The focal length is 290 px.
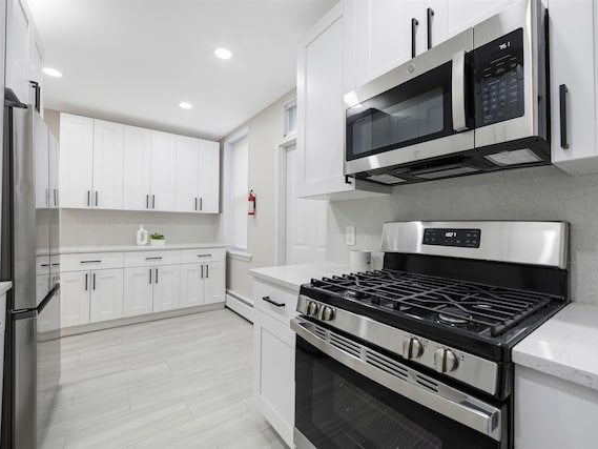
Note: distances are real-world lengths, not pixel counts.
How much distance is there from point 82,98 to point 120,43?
1.37m

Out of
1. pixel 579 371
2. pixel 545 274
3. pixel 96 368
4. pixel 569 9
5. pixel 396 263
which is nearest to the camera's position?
pixel 579 371

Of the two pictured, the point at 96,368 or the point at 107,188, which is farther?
the point at 107,188

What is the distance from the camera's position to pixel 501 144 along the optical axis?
0.91m

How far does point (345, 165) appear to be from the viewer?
150cm

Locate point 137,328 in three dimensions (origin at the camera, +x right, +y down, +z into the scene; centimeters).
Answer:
(-194, 125, 350)

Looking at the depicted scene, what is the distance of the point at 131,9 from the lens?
1.97 metres

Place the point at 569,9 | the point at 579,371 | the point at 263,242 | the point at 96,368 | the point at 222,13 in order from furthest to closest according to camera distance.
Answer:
the point at 263,242, the point at 96,368, the point at 222,13, the point at 569,9, the point at 579,371

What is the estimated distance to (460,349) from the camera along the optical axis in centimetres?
69

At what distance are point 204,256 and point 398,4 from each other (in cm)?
366

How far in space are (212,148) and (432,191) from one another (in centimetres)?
377

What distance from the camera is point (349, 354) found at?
100 cm

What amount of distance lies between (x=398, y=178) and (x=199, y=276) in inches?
132

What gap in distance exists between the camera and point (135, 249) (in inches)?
143

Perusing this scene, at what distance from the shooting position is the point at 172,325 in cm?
358

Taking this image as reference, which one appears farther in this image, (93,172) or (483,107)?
(93,172)

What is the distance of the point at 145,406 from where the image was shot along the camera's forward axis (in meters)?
1.97

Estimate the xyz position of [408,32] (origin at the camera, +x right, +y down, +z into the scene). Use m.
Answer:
(0.49, -0.86, 1.28)

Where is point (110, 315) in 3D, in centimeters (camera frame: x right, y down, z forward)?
(-222, 108, 346)

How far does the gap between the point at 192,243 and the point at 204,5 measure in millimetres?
3362

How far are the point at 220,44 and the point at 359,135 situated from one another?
5.36ft

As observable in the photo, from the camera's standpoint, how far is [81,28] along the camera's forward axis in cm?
215

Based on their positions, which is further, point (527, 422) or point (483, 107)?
point (483, 107)
